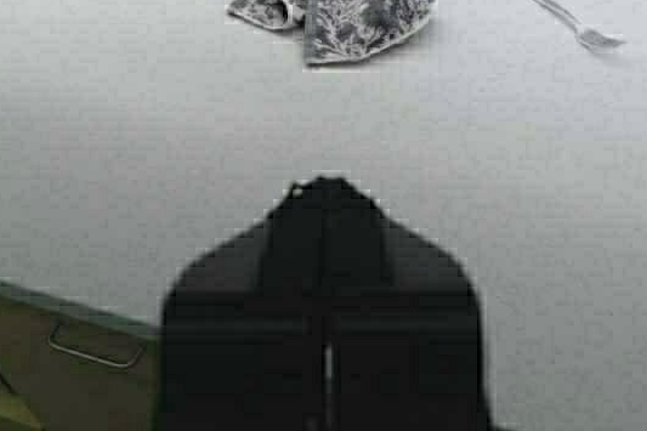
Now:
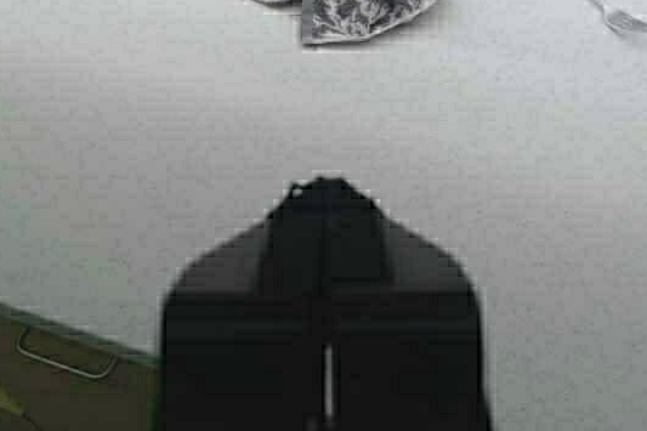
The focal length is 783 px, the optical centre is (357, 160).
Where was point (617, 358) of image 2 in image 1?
[595, 326]
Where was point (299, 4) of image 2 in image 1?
[301, 30]
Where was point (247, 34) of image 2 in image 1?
[254, 57]
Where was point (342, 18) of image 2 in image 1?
[341, 41]
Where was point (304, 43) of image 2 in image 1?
[307, 63]
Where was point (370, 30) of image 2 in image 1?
[367, 51]
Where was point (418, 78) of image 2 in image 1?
[410, 92]
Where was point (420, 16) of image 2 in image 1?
[411, 37]
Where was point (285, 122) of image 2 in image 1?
[292, 132]
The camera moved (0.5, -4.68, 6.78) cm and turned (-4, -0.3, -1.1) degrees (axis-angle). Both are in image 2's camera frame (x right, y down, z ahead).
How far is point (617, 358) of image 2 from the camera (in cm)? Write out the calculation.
Same point in image 1: (595, 326)
Lens distortion: small
With the camera's turn undone = (595, 326) rotated by (4, 0.3, 1.1) degrees = (594, 274)
Parallax in y = 274 − 358 = -84 px
Pixels from centre = 274 − 160 = 114 px
Depth = (focal length × move down − pixels from centre × move ahead) ÷ parallax = (783 × (-4.68) − 114 × 6.78) ÷ (-84) = (-3664.44 − 772.92) ÷ (-84) = -4437.36 ÷ (-84) = 52.8 cm
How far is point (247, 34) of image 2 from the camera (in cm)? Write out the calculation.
Same point in image 1: (254, 57)
Lens distortion: small
With the camera's turn undone = (254, 57) rotated by (4, 0.3, 1.1) degrees = (260, -1)
Parallax in y = -1 − 34 = -35 px
Pixels from centre = -1 − 160 = -161 px
Depth = (focal length × move down − pixels from centre × move ahead) ÷ parallax = (783 × (-4.68) − (-161) × 6.78) ÷ (-35) = (-3664.44 − (-1091.58)) ÷ (-35) = -2572.86 ÷ (-35) = 73.5 cm
